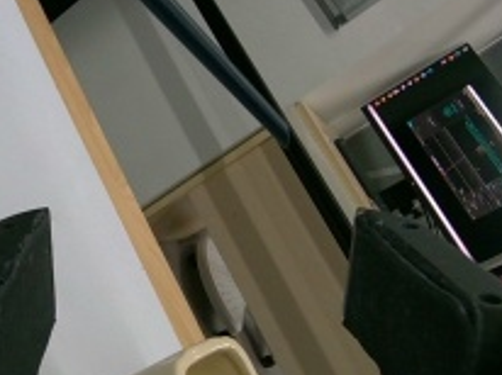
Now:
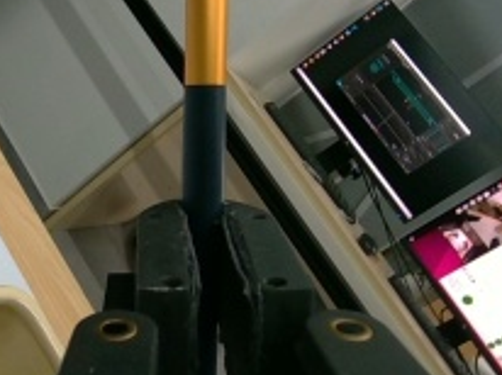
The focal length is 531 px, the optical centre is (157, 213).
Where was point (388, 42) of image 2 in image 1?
[464, 88]
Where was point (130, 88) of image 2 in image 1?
[206, 115]
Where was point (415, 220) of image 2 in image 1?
[478, 267]
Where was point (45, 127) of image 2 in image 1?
[120, 145]
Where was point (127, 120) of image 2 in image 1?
[201, 145]
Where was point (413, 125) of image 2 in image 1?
[483, 172]
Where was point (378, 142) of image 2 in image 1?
[446, 186]
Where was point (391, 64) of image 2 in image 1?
[464, 109]
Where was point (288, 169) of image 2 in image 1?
[357, 207]
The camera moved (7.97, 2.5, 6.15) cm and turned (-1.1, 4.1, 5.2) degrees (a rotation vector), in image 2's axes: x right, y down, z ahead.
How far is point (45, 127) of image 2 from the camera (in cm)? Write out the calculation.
Match in image 1: (120, 145)
Lens distortion: small
Corrected for the turn = (120, 145) rotated by (1.1, -4.1, -5.2) degrees = (75, 139)
Shift in x = 75 - 45 = 30 px
Pixels from centre = 75 - 157 = -82 px
Depth = (focal length × move right - pixels from centre × move ahead) / shift = (531 × 7.97 - (-82) × 6.15) / 30 = (4232.07 - (-504.3)) / 30 = 4736.37 / 30 = 157.9 cm
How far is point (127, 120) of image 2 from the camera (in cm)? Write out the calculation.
Match in image 1: (201, 145)
Lens distortion: small
Corrected for the turn = (201, 145) rotated by (1.1, -4.1, -5.2) degrees = (156, 133)
Shift in x = 156 - 127 = 29 px
Pixels from centre = 156 - 157 = -1 px
Depth = (focal length × move right - pixels from centre × move ahead) / shift = (531 × 7.97 - (-1) × 6.15) / 29 = (4232.07 - (-6.15)) / 29 = 4238.22 / 29 = 146.1 cm
